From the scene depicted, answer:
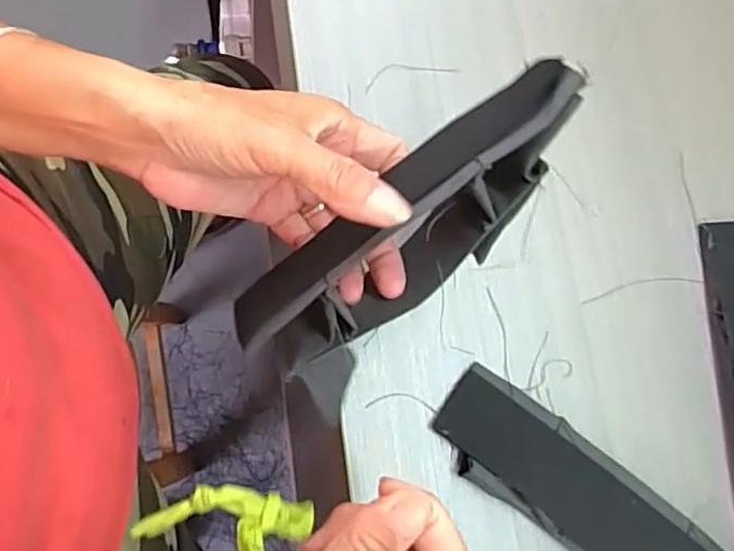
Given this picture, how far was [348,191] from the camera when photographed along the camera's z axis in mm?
244

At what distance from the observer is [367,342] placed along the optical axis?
344 mm

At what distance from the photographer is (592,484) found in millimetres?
340

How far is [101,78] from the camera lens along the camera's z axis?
253 millimetres

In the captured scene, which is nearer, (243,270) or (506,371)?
(506,371)

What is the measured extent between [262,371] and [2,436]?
31.98 inches

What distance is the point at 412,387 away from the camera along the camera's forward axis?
34.8 centimetres

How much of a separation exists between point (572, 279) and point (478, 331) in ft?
0.209

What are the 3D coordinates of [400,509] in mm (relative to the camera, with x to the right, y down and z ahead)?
(12, 84, 237)

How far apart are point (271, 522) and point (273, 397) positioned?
73.5 centimetres

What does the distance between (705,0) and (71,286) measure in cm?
44.1

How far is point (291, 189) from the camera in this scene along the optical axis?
1.010ft

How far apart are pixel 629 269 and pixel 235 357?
30.41 inches

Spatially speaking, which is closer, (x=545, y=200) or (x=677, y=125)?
(x=545, y=200)

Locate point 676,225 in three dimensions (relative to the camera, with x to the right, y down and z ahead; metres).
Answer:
(0.180, -0.030, 0.388)

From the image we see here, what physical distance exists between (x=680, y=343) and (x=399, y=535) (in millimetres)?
215

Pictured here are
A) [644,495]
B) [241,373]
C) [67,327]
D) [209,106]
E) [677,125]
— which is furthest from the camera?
[241,373]

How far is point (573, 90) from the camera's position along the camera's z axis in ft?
0.833

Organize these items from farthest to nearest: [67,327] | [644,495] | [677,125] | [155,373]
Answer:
[155,373], [677,125], [644,495], [67,327]

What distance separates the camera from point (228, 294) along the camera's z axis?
1078mm

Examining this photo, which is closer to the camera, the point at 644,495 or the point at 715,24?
the point at 644,495

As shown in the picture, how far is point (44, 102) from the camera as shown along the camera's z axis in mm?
255

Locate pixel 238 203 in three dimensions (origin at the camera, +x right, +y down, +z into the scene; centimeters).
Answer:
(-6.2, -3.5, 30.0)
